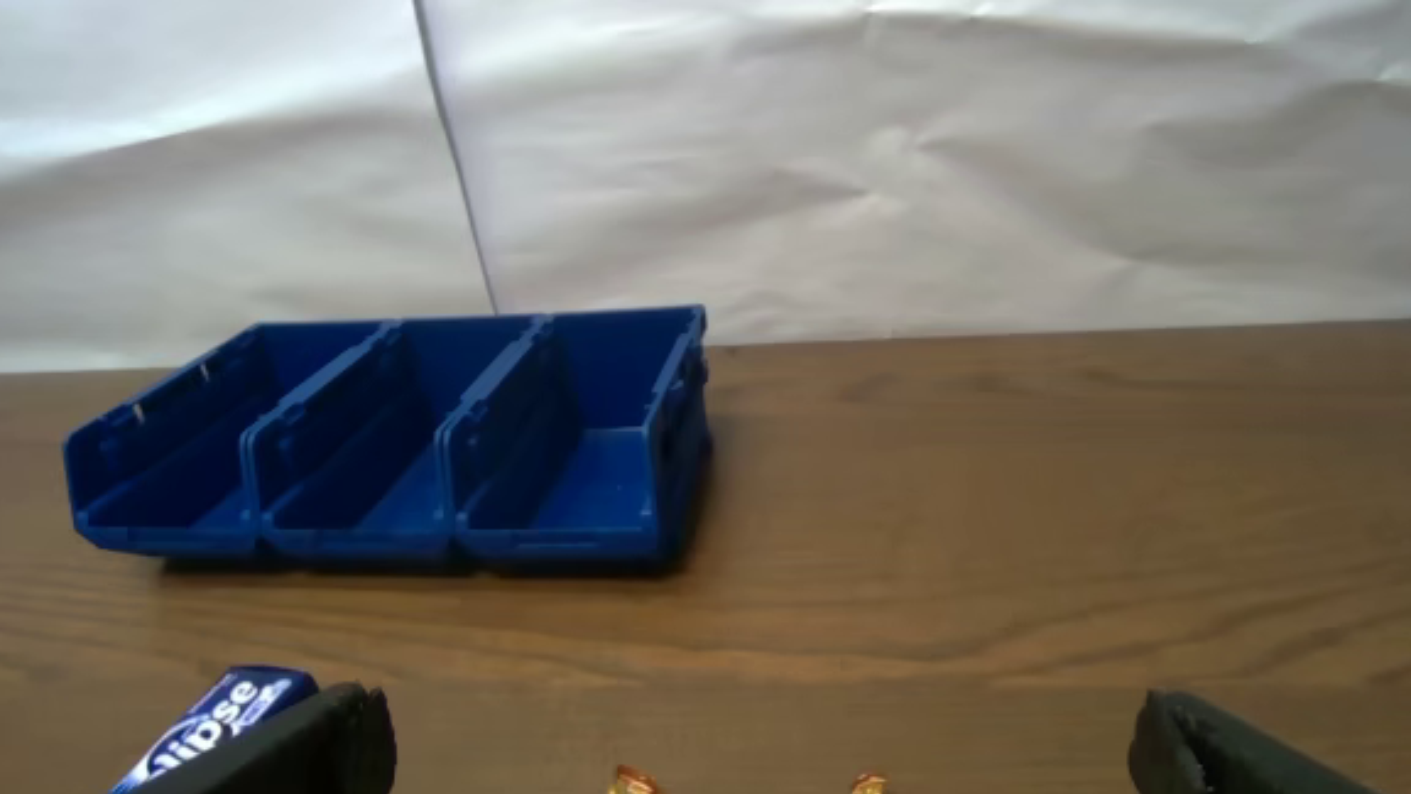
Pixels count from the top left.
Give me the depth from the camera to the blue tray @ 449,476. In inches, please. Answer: Somewhere near 14.4 inches.
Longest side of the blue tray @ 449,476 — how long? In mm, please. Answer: I'd guess 314 millimeters.
